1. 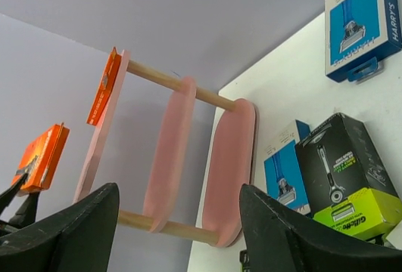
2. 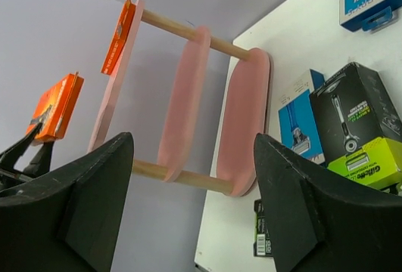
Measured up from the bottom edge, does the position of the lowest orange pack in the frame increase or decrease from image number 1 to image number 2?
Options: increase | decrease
increase
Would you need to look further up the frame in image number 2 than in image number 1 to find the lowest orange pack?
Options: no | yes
yes
